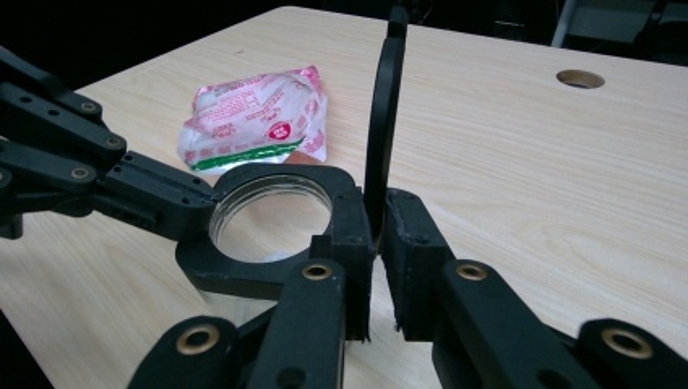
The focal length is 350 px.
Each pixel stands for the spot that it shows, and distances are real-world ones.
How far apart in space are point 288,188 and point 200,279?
68mm

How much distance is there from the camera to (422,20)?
6.335ft

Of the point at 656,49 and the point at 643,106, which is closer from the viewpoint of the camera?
the point at 643,106

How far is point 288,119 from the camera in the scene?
290 millimetres

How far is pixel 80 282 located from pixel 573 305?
0.322 metres

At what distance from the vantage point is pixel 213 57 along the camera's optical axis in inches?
20.76

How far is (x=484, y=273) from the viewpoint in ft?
0.230

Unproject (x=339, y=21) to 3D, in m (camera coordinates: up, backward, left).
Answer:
(0.298, -0.607, 0.006)

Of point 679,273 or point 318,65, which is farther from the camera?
point 318,65

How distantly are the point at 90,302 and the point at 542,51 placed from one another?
56.1 cm

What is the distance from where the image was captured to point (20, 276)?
25.1 cm

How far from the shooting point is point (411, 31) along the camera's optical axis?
21.68 inches

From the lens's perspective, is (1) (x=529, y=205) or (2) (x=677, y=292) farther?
(1) (x=529, y=205)

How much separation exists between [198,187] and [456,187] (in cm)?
20.9

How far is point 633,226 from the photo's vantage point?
24.8 cm

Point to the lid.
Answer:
[383,122]

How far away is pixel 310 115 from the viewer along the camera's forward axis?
276 millimetres

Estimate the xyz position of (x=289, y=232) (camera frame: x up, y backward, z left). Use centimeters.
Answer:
(-2.9, -26.4, 4.0)
